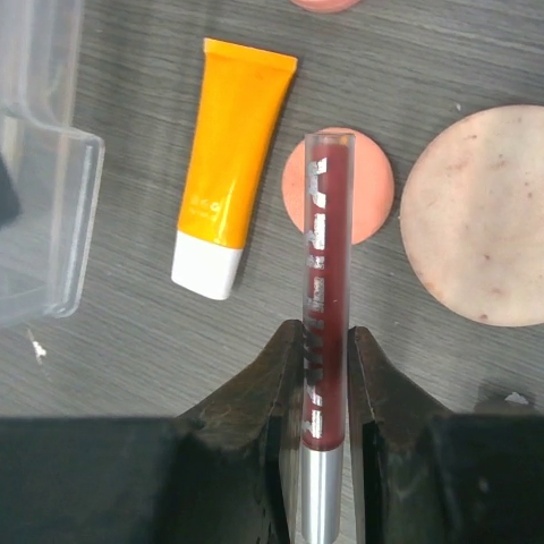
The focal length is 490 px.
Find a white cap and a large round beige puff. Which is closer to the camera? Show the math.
White cap: pixel (205, 261), depth ≈ 23.4 cm
Large round beige puff: pixel (519, 209), depth ≈ 19.5 cm
Comparison: 19.5 < 23.4
Answer: large round beige puff
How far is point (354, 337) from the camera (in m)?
0.13
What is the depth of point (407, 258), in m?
0.22
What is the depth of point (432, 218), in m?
0.21
